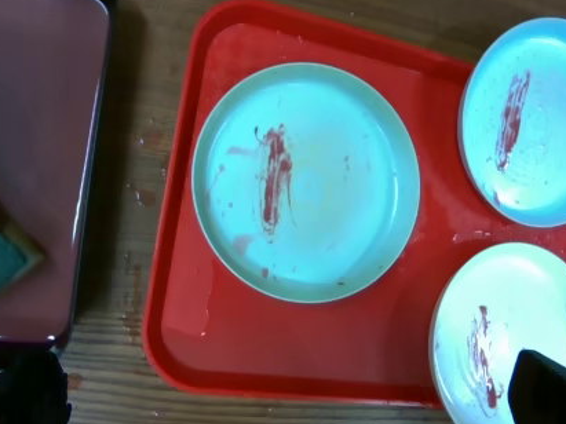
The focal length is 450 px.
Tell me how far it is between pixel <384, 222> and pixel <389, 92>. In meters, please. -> It comes to 0.112m.
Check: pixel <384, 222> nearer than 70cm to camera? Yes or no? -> yes
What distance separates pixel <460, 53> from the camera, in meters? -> That's 0.411m.
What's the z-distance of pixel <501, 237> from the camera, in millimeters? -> 411mm.
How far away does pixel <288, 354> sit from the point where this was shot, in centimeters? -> 35.4cm or so.
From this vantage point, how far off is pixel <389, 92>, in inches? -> 15.2in.
